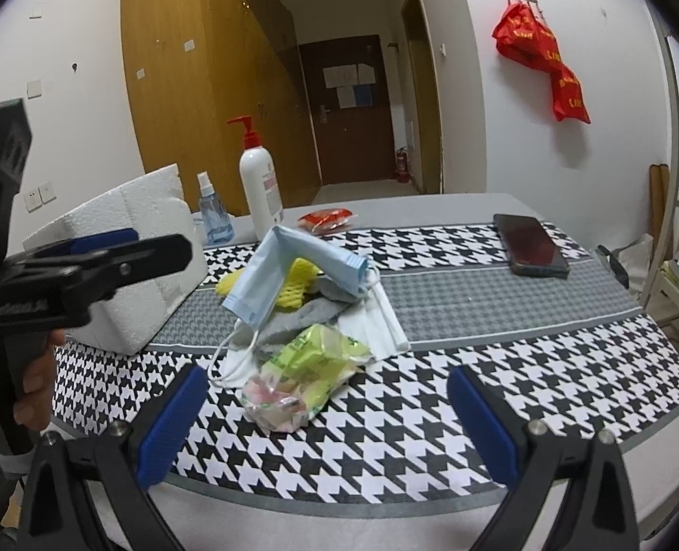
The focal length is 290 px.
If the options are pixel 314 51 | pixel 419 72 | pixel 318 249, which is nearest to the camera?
pixel 318 249

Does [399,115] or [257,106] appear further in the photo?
[399,115]

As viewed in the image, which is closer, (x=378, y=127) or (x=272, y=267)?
(x=272, y=267)

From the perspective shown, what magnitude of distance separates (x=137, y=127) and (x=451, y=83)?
187.0cm

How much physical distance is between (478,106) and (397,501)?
4.813 feet

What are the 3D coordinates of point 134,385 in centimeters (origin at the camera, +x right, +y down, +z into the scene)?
(-19.0, 10.3, 20.6)

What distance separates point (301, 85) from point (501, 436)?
12.701 ft

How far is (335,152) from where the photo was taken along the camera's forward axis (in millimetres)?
3674

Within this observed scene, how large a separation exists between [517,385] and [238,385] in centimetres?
20.7

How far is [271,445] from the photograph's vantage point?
6.21 inches

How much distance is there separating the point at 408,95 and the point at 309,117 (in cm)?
136.3

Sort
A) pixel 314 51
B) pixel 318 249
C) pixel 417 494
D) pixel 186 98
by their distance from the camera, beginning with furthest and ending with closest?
pixel 314 51 > pixel 186 98 > pixel 318 249 > pixel 417 494

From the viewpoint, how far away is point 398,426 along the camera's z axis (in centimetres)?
16.1

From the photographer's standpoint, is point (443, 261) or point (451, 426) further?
point (443, 261)

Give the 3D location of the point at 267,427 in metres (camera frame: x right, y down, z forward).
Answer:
(-0.045, 0.096, 0.162)

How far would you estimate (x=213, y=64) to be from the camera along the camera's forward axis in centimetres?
111.7

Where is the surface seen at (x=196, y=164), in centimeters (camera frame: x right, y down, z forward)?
(-77.7, -61.8, 136.5)

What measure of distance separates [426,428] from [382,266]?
20.5cm

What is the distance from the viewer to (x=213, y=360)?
0.23m

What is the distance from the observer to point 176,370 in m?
0.22

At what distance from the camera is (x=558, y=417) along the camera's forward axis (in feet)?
0.44

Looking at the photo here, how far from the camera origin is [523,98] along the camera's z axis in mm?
945

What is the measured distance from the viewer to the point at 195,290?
0.35 m
